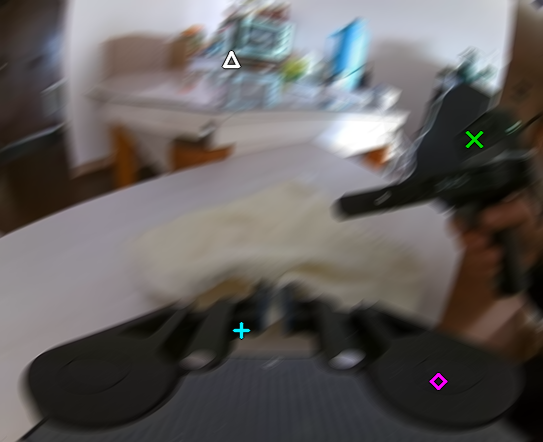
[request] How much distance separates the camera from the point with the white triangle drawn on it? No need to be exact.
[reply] 1632 millimeters
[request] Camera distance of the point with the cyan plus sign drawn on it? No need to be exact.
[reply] 94 millimeters
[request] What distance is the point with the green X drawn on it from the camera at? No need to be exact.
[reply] 187 millimeters
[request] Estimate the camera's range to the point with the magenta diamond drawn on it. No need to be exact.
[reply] 44 millimeters
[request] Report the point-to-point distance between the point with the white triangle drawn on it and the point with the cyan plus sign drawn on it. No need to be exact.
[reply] 2036 millimeters
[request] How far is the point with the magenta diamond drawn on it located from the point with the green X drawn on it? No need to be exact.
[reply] 252 millimeters
